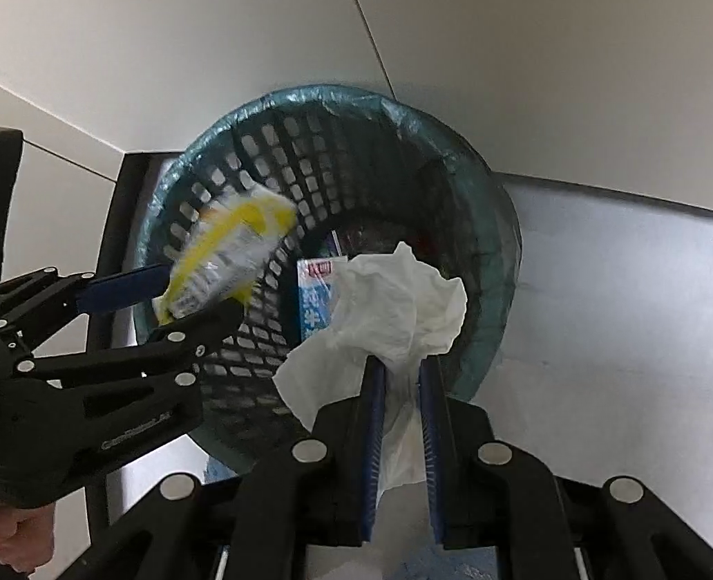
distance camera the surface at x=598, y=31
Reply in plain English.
Approximately 14.7cm.
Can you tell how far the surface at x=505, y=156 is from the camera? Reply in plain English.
Estimated at 32.7cm.
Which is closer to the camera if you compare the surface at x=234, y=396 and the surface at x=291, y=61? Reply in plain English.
The surface at x=291, y=61, I think.
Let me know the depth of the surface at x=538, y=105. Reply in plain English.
23.2cm from the camera.
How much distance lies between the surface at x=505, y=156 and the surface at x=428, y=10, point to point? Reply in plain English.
The distance is about 18.3cm.
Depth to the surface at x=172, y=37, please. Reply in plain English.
Around 22.9cm.
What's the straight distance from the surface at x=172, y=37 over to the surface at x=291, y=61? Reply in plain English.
It comes to 8.6cm.
